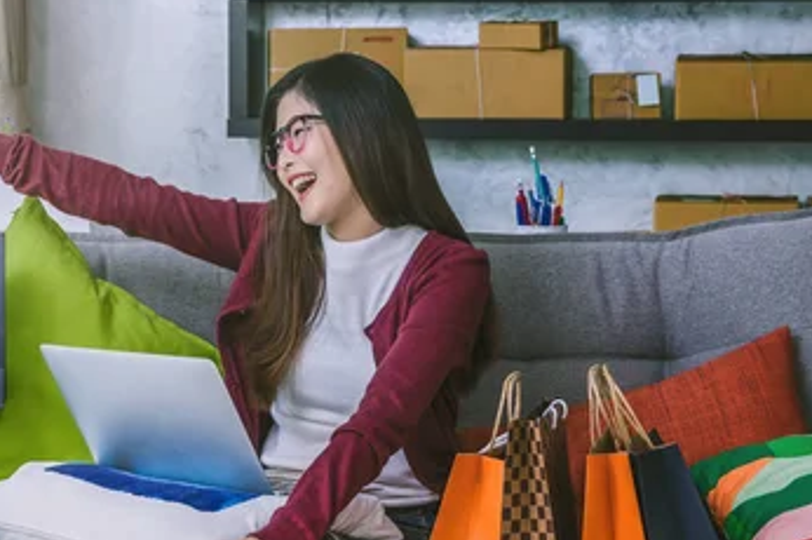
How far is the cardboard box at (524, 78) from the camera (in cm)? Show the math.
Edges: (479, 82), (570, 82)
Real size ≈ 25.8 cm
Size in the image = 570 - 479 = 91 px
Focal length ≈ 1500 px
Distance = focal length · real size / size in the image = 1500 · 25.8 / 91 = 425.3 cm
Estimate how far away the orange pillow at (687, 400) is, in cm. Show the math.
Edges: (568, 445), (798, 378)
Real size ≈ 31.8 cm
Size in the image = √((798 - 568)² + (445 - 378)²) = 240 px
Distance = focal length · real size / size in the image = 1500 · 31.8 / 240 = 198.8 cm
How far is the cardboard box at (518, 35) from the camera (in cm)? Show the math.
Edges: (478, 35), (558, 35)
Real size ≈ 22.6 cm
Size in the image = 558 - 478 = 80 px
Distance = focal length · real size / size in the image = 1500 · 22.6 / 80 = 423.8 cm
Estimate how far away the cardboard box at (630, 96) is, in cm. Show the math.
Edges: (589, 96), (661, 96)
Real size ≈ 20.7 cm
Size in the image = 661 - 589 = 72 px
Distance = focal length · real size / size in the image = 1500 · 20.7 / 72 = 431.2 cm
